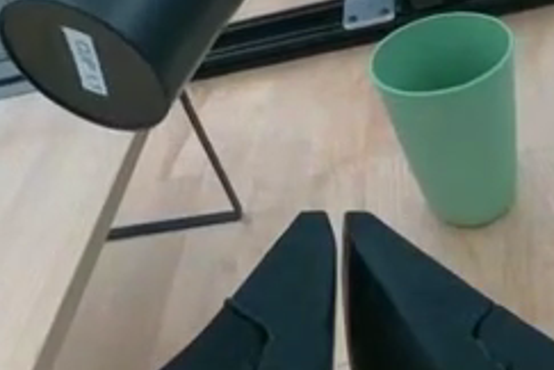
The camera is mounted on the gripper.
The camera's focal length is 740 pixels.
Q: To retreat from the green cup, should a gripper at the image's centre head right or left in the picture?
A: left
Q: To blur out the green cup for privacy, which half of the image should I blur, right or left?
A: right
